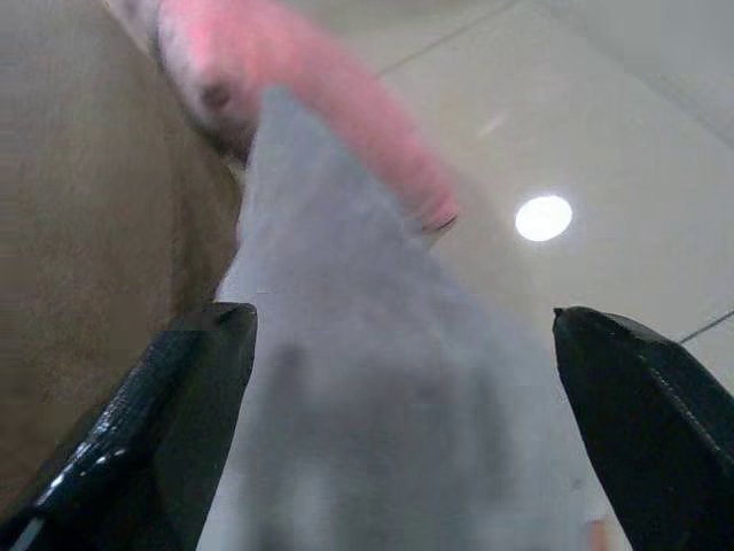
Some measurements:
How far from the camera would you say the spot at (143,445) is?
0.060 metres

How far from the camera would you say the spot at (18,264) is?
0.190 metres

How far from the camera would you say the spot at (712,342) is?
0.447 metres

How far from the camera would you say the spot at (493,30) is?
0.680 metres

